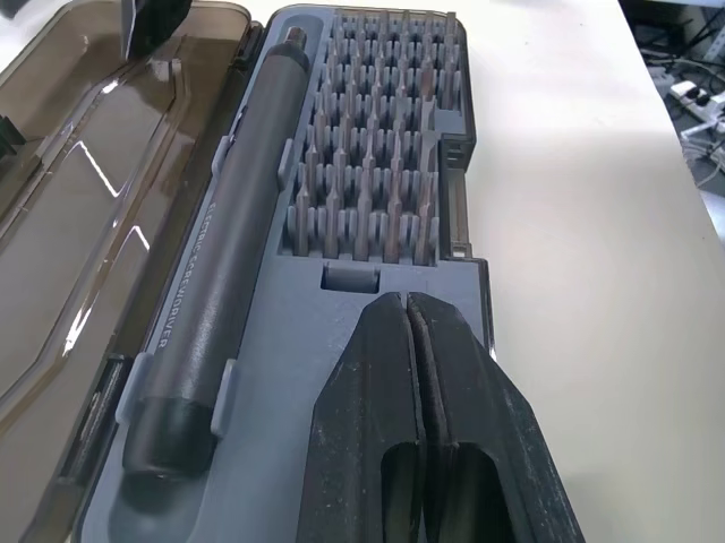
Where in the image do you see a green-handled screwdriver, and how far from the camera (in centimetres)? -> No green-handled screwdriver in view.
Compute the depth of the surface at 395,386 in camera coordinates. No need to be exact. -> About 7cm.
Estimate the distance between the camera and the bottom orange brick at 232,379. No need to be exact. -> Not in the image.
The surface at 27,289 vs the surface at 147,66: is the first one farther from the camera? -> Nope.
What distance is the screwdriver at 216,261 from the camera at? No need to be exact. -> About 10cm.
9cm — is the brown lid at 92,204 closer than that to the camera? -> Nope.
